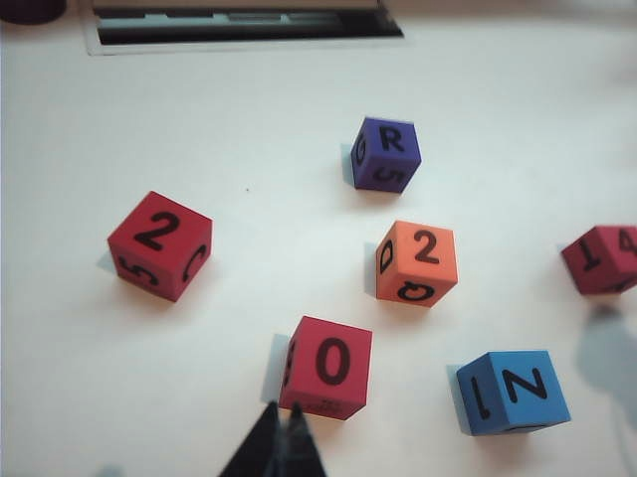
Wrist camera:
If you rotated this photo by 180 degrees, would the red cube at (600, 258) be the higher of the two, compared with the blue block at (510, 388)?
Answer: No
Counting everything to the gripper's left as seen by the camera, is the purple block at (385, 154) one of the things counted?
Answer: No
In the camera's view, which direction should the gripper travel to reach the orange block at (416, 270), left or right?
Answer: Right
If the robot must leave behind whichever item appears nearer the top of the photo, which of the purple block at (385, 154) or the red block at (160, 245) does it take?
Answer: The red block
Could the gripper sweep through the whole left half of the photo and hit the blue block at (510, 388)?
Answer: No
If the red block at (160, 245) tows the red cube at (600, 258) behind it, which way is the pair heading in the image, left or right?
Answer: Left
